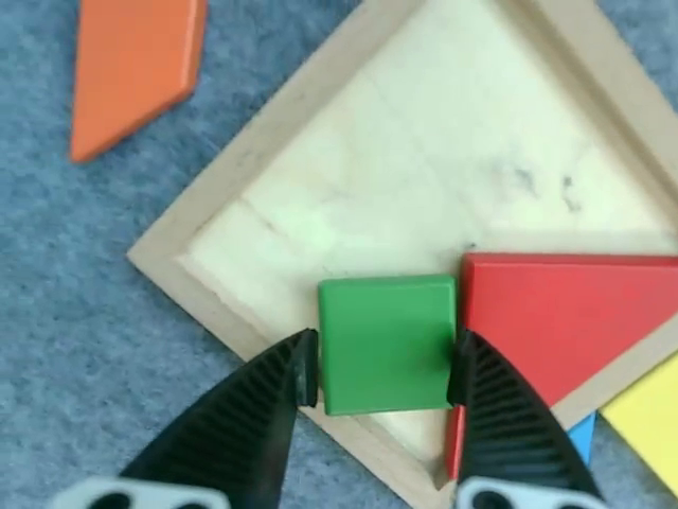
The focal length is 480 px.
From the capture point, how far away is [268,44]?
0.112 meters

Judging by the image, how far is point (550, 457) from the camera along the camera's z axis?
0.081m

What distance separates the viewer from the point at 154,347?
5.27 inches

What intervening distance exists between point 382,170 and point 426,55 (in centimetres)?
2.8

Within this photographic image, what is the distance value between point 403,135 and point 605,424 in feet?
0.340

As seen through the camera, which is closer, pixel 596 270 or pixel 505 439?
pixel 505 439

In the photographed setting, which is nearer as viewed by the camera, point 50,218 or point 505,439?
point 505,439

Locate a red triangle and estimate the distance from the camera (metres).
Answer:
(561,312), 0.121 metres

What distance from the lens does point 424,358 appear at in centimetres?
12.2

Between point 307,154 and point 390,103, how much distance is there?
0.076 ft

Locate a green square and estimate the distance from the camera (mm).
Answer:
[387,339], 121 mm

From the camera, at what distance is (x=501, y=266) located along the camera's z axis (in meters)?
0.117

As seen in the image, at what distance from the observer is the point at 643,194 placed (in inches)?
4.70

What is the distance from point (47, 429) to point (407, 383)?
0.352ft

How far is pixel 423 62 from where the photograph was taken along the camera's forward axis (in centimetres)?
11.1

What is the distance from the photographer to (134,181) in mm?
120

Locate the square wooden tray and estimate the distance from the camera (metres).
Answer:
(242, 161), 0.111 metres

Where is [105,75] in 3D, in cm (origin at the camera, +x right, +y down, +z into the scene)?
(-5.4, -4.0, 10.6)

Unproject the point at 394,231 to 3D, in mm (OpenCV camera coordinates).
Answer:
(11, -6, 123)

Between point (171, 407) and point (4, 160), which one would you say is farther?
point (171, 407)
